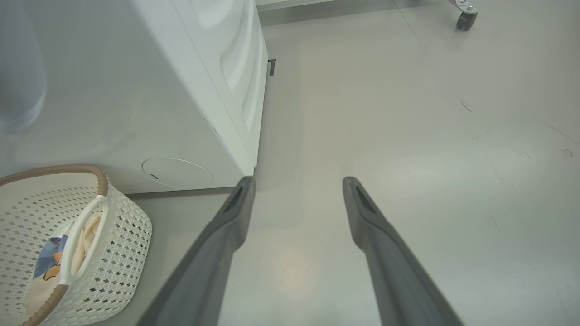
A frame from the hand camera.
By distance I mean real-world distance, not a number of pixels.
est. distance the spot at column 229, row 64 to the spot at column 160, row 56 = 0.17m
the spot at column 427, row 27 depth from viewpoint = 0.67m
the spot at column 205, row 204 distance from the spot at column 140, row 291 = 0.18m
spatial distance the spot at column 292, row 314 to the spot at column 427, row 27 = 0.88m
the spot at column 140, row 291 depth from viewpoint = 0.38m
